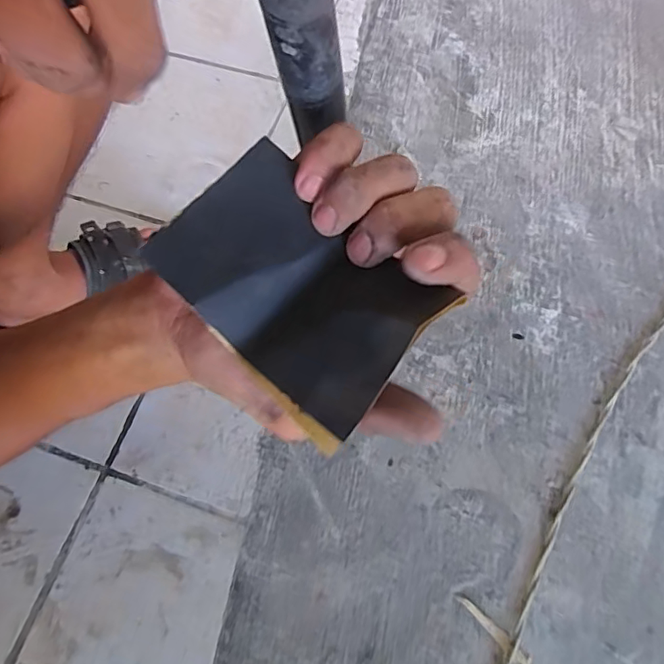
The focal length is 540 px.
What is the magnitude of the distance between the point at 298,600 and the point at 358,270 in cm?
42.6

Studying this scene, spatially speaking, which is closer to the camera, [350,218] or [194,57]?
[350,218]

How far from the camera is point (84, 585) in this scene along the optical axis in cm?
53.1

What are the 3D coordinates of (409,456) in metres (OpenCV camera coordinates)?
(0.080, 0.130, 0.592)

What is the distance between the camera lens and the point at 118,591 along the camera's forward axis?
1.739 ft

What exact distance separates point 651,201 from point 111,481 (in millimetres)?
750

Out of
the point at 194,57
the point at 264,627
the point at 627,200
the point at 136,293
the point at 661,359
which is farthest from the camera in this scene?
the point at 194,57

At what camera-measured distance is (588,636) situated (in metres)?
0.531

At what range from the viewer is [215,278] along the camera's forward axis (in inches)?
8.20

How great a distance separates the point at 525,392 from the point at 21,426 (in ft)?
1.671

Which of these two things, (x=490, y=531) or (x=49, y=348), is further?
(x=490, y=531)

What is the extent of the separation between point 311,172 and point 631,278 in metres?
0.607

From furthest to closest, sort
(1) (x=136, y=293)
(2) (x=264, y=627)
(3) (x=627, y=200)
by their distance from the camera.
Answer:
(3) (x=627, y=200)
(2) (x=264, y=627)
(1) (x=136, y=293)

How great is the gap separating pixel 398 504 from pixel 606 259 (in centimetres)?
40.2

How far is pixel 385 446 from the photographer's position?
0.598 m

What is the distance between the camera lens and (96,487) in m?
0.566

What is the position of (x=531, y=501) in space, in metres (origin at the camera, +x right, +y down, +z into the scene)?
(0.200, 0.169, 0.577)

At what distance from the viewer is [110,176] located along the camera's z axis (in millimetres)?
713

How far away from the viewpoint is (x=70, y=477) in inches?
22.33

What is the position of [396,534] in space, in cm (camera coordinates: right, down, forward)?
(6.1, 19.8, 55.7)

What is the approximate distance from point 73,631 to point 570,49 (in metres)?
1.004

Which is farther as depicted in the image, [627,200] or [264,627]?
[627,200]

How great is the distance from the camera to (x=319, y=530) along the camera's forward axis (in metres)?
0.556
